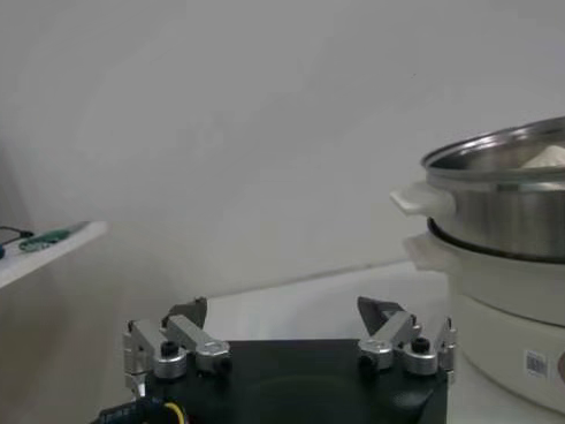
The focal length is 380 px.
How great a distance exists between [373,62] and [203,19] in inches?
11.96

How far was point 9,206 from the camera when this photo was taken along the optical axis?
75.2 cm

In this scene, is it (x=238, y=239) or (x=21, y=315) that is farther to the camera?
(x=21, y=315)

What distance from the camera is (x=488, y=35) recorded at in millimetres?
628

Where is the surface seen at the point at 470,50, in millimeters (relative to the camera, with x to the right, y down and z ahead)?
(307, -266, 635)

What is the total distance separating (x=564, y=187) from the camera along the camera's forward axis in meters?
0.264

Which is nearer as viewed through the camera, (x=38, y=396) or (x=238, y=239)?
(x=238, y=239)

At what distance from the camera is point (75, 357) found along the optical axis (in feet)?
2.680

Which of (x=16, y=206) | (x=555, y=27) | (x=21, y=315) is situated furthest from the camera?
(x=21, y=315)

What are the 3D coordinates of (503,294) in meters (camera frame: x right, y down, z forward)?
(0.187, 0.070, 0.328)

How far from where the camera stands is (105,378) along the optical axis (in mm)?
823

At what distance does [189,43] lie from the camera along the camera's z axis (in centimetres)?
66.2

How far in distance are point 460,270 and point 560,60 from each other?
19.43 inches

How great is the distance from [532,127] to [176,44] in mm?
565

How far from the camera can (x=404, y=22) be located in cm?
63.2

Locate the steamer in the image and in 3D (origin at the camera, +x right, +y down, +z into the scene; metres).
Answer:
(536, 190), at (0.181, -0.015, 0.276)

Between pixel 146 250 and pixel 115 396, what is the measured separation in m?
0.362

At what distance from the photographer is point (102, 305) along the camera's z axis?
785mm
